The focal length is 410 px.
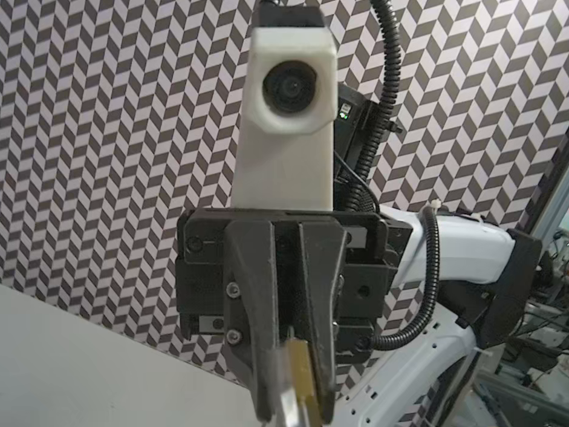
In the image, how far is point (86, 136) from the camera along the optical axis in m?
0.732

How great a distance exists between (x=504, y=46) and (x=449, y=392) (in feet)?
1.801

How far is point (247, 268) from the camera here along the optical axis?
0.151 metres

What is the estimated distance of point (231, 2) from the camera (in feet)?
2.230

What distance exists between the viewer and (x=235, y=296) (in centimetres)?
17.0

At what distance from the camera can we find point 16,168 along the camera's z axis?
2.455 ft

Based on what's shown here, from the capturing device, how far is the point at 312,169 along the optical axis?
0.188m

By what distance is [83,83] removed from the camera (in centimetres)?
71.5

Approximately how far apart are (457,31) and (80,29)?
61.4 centimetres

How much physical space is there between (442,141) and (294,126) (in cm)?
59.8

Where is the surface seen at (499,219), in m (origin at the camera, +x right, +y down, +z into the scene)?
(0.353, 0.012, 0.715)

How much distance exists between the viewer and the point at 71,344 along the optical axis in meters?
0.638

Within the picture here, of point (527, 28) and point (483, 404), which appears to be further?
point (483, 404)

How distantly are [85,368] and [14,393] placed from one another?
0.109m

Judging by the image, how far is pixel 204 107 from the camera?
0.712 meters

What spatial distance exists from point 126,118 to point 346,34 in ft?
1.304

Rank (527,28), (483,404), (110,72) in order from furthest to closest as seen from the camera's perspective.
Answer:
1. (483,404)
2. (110,72)
3. (527,28)

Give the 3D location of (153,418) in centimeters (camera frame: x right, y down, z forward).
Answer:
(-19.5, 28.6, 56.5)

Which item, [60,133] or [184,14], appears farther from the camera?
[60,133]

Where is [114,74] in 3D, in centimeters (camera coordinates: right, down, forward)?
(-29.9, -22.4, 71.1)

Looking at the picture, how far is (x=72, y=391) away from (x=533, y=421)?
3.765 ft

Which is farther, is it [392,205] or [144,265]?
[144,265]

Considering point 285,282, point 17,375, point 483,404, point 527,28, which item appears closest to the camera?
point 285,282
